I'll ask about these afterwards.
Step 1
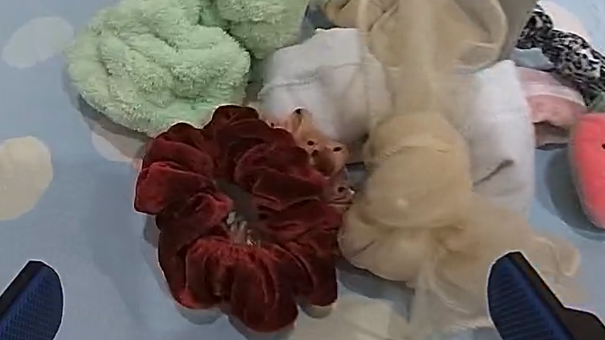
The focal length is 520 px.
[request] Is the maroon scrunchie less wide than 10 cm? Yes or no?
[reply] yes
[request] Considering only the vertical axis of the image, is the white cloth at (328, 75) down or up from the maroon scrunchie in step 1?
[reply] up
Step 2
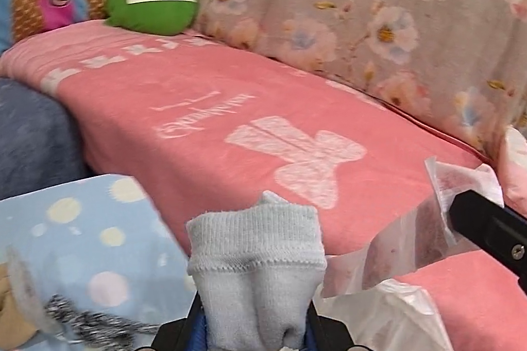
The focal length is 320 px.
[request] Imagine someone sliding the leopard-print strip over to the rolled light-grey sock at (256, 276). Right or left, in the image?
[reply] right
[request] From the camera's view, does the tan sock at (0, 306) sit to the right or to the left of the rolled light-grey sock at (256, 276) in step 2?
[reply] left
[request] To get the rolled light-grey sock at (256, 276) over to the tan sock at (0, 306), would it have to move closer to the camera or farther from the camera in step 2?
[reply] farther
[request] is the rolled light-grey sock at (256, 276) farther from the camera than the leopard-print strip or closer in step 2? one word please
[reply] closer
